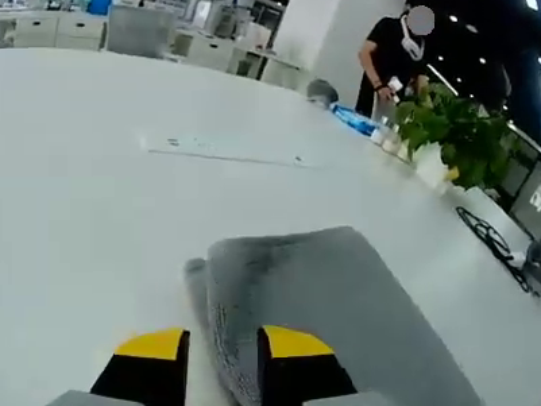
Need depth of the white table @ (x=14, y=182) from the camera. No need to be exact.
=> Approx. 18 centimeters
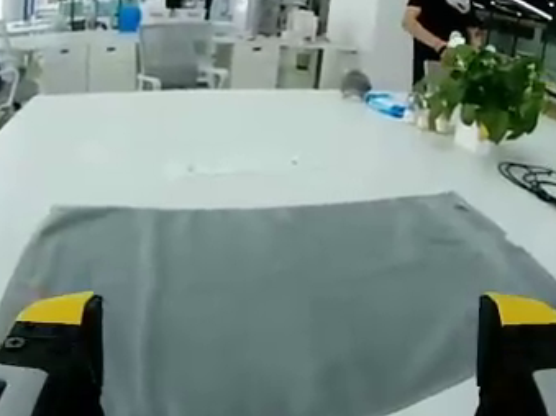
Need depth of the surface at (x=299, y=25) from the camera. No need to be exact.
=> Approx. 317 centimeters
